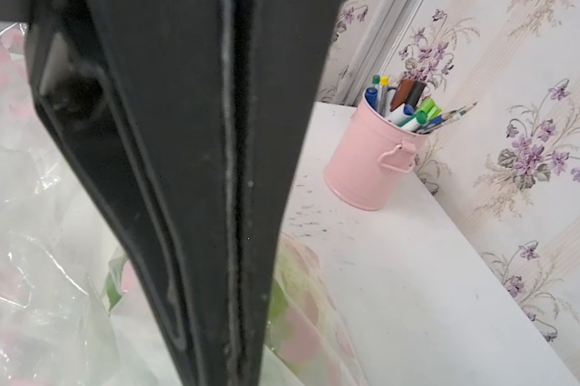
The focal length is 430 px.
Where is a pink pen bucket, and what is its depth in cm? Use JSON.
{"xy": [370, 163], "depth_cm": 52.2}
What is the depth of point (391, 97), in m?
0.525
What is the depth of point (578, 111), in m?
0.505
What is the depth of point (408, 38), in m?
0.730
